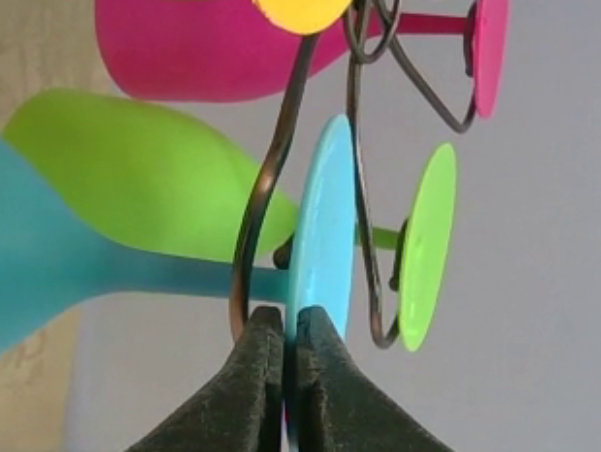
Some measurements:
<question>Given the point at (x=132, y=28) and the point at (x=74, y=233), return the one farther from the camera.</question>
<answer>The point at (x=132, y=28).</answer>
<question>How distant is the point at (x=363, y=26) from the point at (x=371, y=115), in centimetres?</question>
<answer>~35.5 centimeters.</answer>
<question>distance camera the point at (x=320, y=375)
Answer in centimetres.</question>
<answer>~10.2 centimeters.</answer>
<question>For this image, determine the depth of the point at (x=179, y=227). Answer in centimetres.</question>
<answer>~28.2 centimeters.</answer>
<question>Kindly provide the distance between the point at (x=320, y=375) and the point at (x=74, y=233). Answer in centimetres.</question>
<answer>~9.1 centimeters.</answer>
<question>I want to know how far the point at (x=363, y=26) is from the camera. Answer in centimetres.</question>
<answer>~22.6 centimeters.</answer>
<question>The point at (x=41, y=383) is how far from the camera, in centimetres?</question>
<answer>~61.9 centimeters.</answer>
